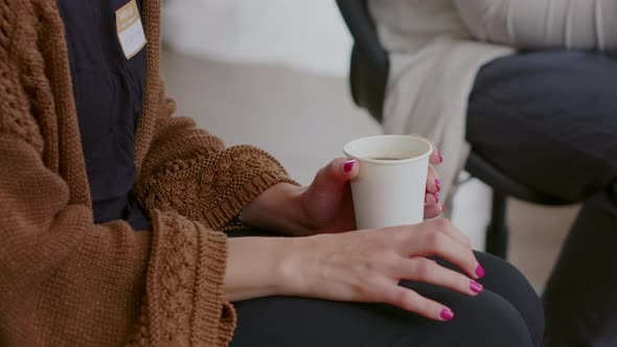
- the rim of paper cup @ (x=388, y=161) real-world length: 0.08 metres
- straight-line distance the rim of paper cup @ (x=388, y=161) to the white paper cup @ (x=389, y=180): 0.02 metres
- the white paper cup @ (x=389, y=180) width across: 0.09 metres
